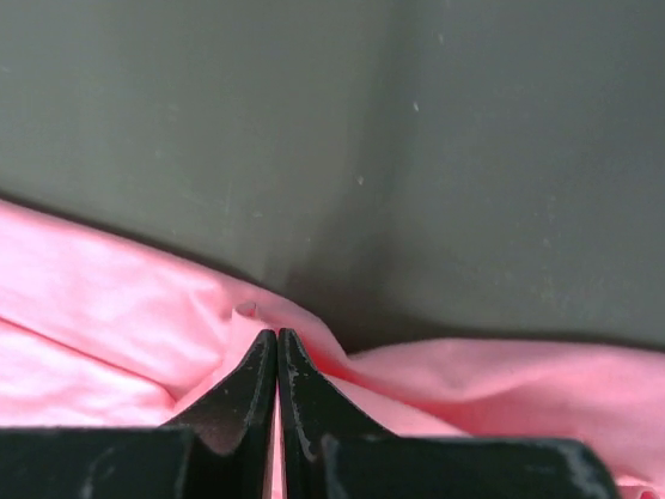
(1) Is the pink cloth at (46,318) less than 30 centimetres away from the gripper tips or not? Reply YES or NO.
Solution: YES.
